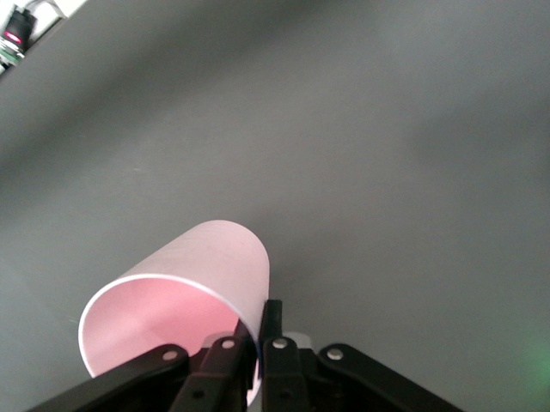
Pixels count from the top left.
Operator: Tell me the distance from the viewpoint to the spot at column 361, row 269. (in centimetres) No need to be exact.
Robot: 59
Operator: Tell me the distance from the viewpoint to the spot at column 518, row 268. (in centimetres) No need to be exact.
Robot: 55
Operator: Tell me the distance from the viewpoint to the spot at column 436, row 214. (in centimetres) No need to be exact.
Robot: 54
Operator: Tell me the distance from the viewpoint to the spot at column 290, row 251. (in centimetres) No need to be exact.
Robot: 60
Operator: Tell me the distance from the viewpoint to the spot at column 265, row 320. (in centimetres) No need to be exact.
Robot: 14
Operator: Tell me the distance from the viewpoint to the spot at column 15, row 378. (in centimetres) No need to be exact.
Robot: 80
